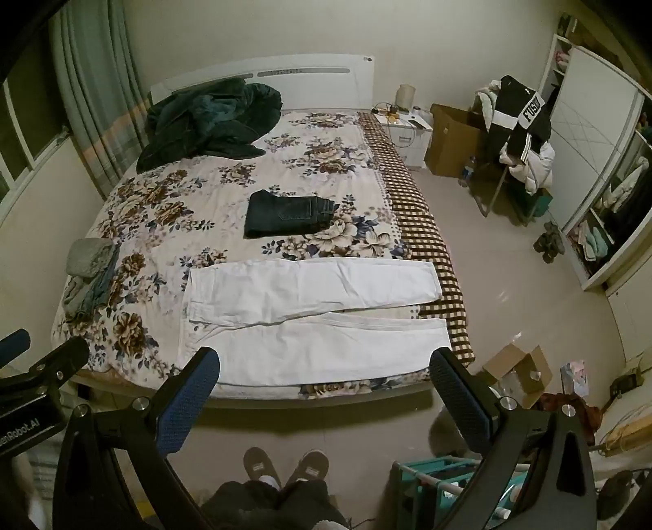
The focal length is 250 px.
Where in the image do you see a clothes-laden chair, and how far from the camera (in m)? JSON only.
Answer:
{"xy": [518, 139], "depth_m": 1.092}

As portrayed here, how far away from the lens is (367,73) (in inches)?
53.92

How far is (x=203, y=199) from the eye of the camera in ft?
3.063

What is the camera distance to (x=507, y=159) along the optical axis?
1.177 metres

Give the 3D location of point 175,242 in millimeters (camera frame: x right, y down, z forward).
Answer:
(-554, -126, 809)

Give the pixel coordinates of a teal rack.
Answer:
[439, 481]

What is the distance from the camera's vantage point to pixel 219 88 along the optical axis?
111.0 cm

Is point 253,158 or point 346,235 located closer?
point 346,235

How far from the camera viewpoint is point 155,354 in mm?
612

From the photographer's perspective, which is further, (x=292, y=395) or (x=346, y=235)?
(x=346, y=235)

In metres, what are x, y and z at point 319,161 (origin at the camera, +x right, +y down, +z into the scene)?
(-0.023, -0.541, 1.097)

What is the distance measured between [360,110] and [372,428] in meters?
2.010

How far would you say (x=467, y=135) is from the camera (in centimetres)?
146.9

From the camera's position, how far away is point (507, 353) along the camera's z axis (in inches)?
36.91

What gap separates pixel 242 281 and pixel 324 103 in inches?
60.73

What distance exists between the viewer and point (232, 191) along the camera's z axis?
3.155 ft

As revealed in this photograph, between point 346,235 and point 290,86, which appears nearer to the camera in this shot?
point 346,235

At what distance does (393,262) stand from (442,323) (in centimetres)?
24.7

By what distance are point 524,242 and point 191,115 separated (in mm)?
2461
